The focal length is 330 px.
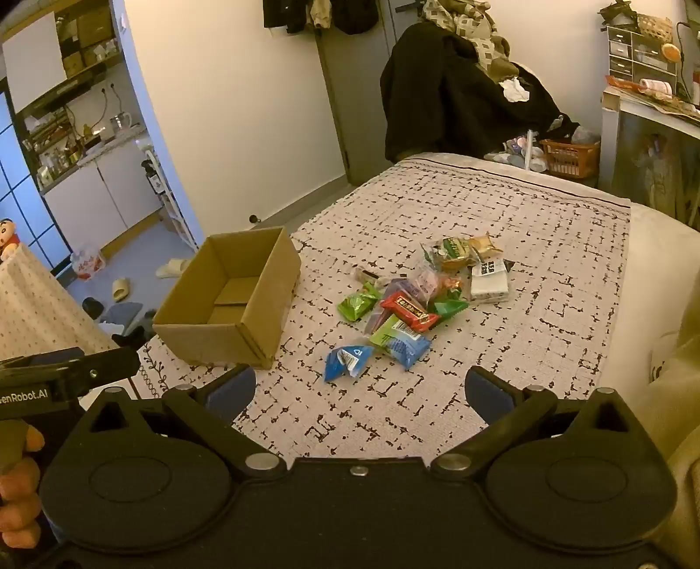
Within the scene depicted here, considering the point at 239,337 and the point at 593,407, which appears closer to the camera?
the point at 593,407

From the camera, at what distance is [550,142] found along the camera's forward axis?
2.076ft

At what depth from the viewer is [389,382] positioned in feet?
1.167

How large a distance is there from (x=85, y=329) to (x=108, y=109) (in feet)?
8.457

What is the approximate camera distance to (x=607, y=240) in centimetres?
43.7

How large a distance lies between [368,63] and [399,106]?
0.774 m

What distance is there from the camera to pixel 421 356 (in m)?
0.372

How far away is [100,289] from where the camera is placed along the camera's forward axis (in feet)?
5.418

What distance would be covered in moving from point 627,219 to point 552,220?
0.557 feet

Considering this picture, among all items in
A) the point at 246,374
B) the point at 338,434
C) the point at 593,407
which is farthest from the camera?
the point at 338,434

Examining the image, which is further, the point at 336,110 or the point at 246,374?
the point at 336,110

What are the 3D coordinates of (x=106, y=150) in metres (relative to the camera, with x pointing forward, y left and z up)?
(1.725, 1.883, 1.029)

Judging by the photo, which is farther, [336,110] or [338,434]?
[336,110]

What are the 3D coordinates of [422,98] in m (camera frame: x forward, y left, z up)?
(0.725, -0.162, 0.485)

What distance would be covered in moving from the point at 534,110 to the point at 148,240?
240.5cm

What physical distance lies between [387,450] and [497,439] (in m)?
0.264

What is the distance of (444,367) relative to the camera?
0.349 metres

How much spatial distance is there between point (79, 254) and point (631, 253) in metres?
2.859

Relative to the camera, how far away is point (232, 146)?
136.2cm

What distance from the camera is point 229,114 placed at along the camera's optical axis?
4.187ft

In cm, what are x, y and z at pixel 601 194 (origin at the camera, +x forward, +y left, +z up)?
(53.7, -51.7, 20.0)

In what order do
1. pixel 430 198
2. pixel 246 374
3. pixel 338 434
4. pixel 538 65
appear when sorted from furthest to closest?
pixel 538 65
pixel 430 198
pixel 338 434
pixel 246 374

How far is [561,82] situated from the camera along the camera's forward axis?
769mm
